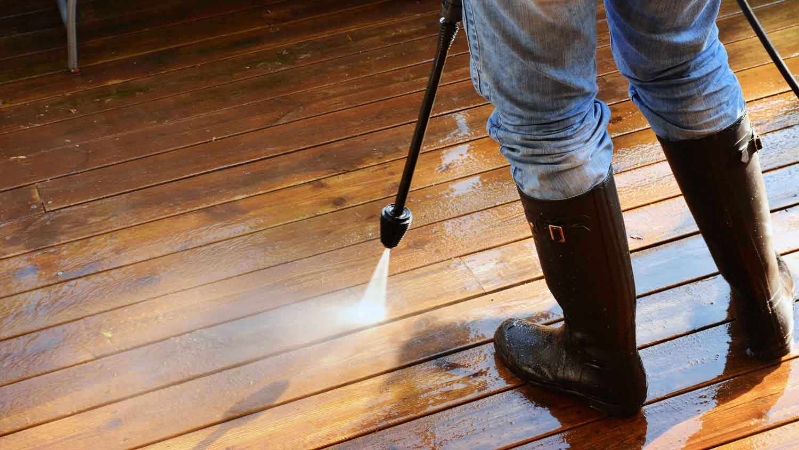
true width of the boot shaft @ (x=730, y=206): 12 cm
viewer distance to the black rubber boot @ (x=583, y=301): 194 cm
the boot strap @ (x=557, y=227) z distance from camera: 187 cm
